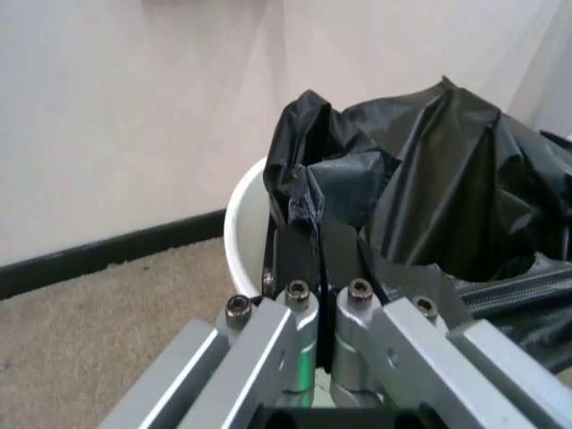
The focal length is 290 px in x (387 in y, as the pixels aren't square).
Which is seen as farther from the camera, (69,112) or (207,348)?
(69,112)

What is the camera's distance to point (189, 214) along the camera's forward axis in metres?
0.632

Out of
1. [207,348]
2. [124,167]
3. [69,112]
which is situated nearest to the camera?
[207,348]

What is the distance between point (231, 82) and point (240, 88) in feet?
0.068

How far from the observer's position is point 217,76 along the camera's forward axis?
0.533 m

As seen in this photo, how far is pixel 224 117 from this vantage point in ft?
1.867

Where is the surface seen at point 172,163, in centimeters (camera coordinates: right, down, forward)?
(-22.3, -7.9, 57.1)

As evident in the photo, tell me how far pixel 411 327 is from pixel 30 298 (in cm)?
72.9

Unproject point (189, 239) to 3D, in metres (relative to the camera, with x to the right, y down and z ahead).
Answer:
(-0.213, 0.039, 0.651)

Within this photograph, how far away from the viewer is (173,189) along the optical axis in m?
0.596

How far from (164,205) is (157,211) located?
1.7 centimetres

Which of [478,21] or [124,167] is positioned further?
[478,21]

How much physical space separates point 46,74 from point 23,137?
0.092 metres

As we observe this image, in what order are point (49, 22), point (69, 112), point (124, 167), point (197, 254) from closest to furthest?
1. point (49, 22)
2. point (69, 112)
3. point (124, 167)
4. point (197, 254)

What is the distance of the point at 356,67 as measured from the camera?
2.027ft

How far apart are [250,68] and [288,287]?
517mm

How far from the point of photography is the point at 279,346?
7.1cm

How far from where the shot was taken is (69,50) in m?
0.443

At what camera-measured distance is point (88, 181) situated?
53.3cm

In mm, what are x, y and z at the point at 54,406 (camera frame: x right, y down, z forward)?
(-347, 215, 433)

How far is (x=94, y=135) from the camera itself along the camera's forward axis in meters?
0.503

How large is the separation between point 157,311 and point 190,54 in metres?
0.357

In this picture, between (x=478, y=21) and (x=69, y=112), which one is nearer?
(x=69, y=112)
